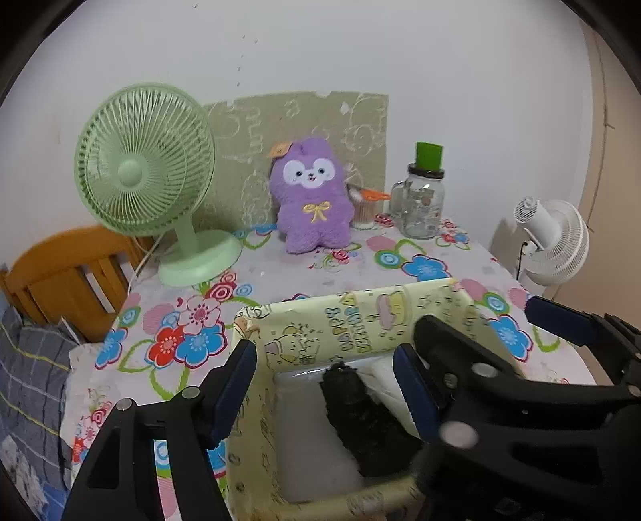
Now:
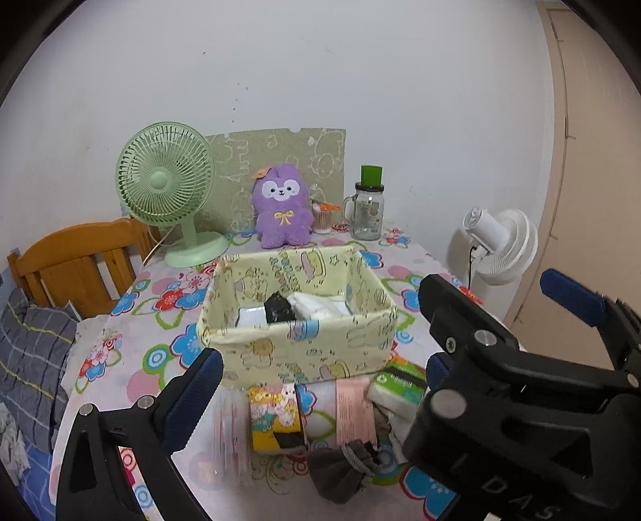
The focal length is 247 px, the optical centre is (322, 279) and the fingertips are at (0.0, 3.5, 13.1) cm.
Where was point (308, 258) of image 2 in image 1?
[388, 303]
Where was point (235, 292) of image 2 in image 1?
[267, 358]
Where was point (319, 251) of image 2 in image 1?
[405, 290]
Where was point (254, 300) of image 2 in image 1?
[298, 364]
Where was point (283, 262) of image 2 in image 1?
[348, 312]
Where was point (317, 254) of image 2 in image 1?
[403, 295]
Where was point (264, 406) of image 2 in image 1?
out of view
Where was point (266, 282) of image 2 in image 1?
[318, 341]
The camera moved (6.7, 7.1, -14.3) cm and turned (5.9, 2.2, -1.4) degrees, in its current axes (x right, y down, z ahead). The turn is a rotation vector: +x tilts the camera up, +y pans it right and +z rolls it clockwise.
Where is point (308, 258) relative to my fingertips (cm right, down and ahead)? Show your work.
Match in image 1: (388, 303)
Lens distortion: small
Corrected for the turn = (388, 303) rotated by (-5.9, -2.2, 1.4) degrees = (378, 330)
Disparity in y = 330 - 258 = 72 px
Pixels from centre = 330 - 279 = 51 px
Depth = (focal length * move down - pixels from centre * move ahead) / disparity = (247 * 7.1 - 51 * (-14.3)) / 72 = (1753.7 - (-729.3)) / 72 = 2483 / 72 = 34.5 cm
Right of the camera = (x - centre x) * depth / focal length = (308 - 322) * 34.5 / 247 = -2.0 cm
Down from the camera = (y - centre y) * depth / focal length = (258 - 279) * 34.5 / 247 = -2.9 cm
Offset = (right, down, depth) - fingertips = (-2.0, -2.9, 34.5) - (0.0, 3.5, 13.1) = (-2.0, -6.4, 21.4) cm
Between the fingers? no
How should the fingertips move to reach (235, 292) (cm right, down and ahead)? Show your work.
Match in image 1: (267, 358)
Lens distortion: small
Corrected for the turn = (267, 358) rotated by (-5.9, -2.2, 1.4) degrees = (252, 386)
Disparity in y = 386 - 292 = 94 px
Pixels from centre = 386 - 279 = 107 px
Depth = (focal length * move down - pixels from centre * move ahead) / disparity = (247 * 7.1 - 107 * (-14.3)) / 94 = (1753.7 - (-1530.1)) / 94 = 3283.8 / 94 = 34.9 cm
Right of the camera ~ -12.9 cm
Down from the camera ~ 1.9 cm
Offset = (right, down, depth) - fingertips = (-12.9, 1.9, 34.9) - (0.0, 3.5, 13.1) = (-12.9, -1.6, 21.8) cm
Between the fingers? no
